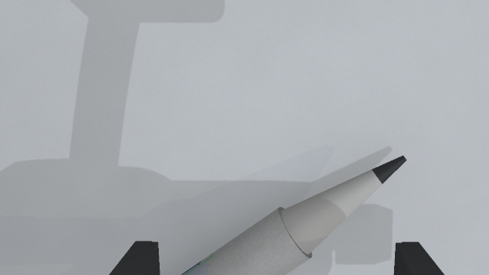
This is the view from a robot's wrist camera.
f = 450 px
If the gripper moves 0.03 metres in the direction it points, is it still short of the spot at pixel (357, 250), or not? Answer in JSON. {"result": false}
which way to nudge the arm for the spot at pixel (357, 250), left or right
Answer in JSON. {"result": "right"}
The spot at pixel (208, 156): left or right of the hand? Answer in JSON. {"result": "left"}
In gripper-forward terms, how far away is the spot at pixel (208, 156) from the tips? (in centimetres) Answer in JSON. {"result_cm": 1.8}
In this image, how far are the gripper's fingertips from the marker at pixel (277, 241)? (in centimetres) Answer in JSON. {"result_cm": 0.7}
